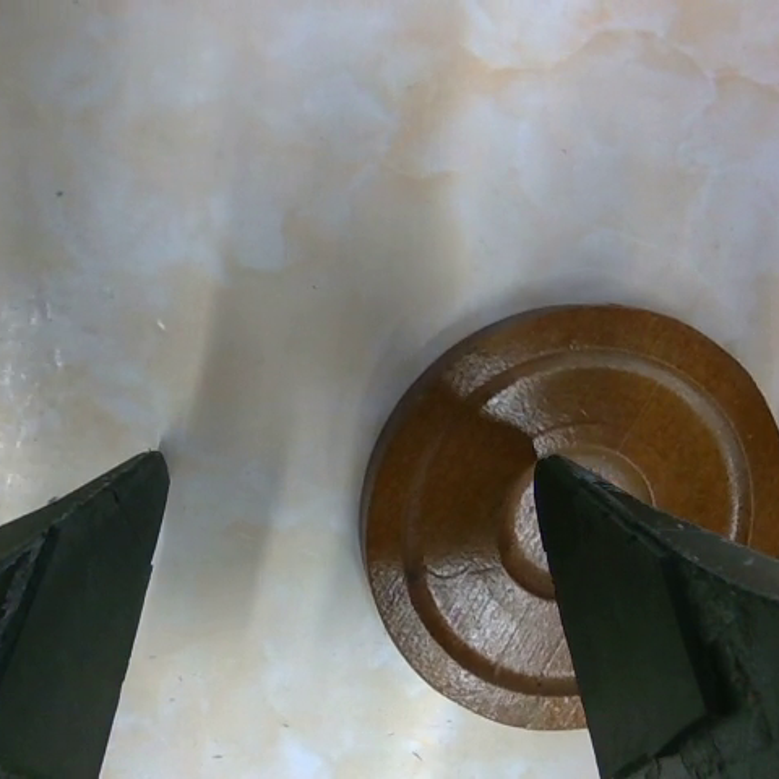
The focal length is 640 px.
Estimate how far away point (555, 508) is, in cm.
13.5
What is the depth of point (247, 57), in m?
0.141
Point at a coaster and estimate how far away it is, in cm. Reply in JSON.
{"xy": [611, 388], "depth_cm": 15.2}
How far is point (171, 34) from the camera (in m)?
0.138
